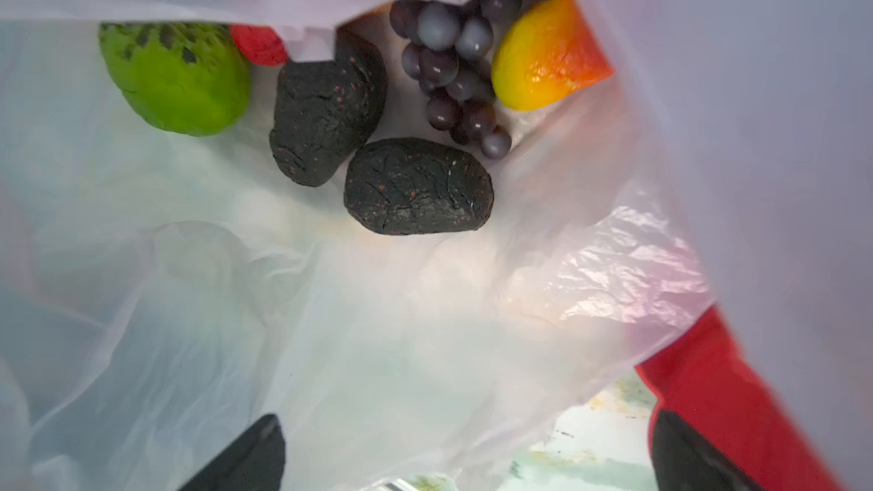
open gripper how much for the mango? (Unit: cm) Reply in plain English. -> The width of the mango is 4.7cm.
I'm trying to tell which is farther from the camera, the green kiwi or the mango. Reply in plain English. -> Of the pair the green kiwi and the mango, the one farther out is the green kiwi.
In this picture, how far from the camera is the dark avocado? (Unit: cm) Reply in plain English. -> From the lens, the dark avocado is about 18.7cm away.
